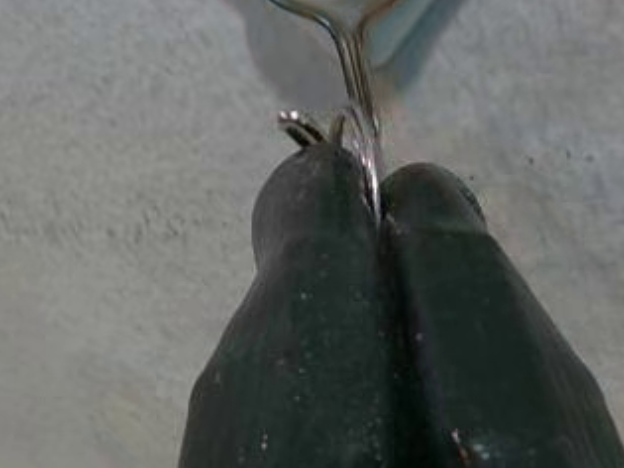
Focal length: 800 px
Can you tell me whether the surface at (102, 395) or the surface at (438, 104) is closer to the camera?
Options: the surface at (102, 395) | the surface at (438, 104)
the surface at (438, 104)
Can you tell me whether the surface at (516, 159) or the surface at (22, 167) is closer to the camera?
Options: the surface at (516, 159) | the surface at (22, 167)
the surface at (516, 159)
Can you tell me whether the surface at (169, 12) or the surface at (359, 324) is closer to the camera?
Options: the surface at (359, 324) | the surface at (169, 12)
the surface at (359, 324)
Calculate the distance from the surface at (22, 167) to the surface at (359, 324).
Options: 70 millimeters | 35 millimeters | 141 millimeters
141 millimeters
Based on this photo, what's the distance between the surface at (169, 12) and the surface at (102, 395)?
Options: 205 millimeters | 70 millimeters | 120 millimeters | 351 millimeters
120 millimeters
